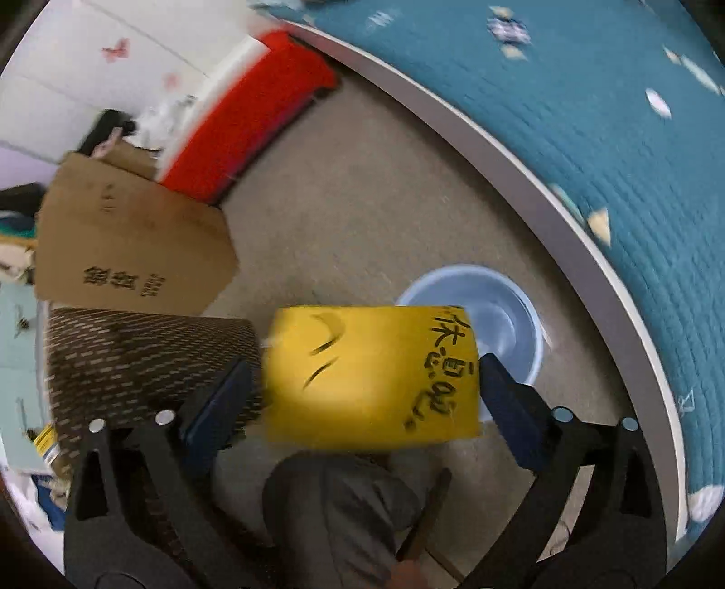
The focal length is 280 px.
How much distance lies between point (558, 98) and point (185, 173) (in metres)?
1.196

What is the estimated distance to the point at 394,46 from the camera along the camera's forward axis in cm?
33.7

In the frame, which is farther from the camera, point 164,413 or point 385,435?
point 385,435

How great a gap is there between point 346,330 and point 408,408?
39 mm

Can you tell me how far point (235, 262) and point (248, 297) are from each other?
0.174 meters

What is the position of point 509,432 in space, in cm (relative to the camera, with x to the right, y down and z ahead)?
(4.8, 5.0, 7.3)

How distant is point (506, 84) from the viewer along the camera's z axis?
0.245 m

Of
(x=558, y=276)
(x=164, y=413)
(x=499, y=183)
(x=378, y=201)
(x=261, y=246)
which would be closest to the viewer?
(x=164, y=413)

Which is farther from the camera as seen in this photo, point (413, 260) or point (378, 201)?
point (378, 201)

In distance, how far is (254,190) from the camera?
42.46 inches

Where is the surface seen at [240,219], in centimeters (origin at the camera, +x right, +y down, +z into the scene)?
(-52.7, -25.9, 109.3)

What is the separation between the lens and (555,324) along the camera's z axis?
20.99 inches

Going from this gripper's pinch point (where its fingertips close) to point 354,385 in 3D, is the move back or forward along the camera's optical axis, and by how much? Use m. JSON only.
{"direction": "back", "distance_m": 0.036}

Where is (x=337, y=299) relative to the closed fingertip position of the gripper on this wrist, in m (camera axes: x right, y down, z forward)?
(-0.078, 0.022, 0.681)

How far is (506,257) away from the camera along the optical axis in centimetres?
61.3

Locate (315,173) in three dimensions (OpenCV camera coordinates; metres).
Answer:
(-0.173, -0.378, 0.935)

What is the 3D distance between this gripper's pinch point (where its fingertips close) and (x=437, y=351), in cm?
3.9

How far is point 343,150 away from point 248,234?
500 mm

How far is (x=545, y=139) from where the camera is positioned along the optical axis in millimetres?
219

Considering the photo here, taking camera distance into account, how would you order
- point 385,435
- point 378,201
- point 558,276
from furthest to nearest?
point 378,201, point 558,276, point 385,435

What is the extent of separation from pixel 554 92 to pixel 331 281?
731 millimetres

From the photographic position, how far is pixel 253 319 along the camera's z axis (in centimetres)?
96.3

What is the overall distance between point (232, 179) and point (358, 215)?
0.665 m

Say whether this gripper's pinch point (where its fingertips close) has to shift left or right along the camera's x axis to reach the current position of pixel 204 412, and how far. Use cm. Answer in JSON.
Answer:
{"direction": "left", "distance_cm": 5.0}

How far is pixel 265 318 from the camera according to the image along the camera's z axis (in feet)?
3.061

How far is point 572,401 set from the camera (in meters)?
0.479

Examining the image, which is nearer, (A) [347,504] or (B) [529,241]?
(A) [347,504]
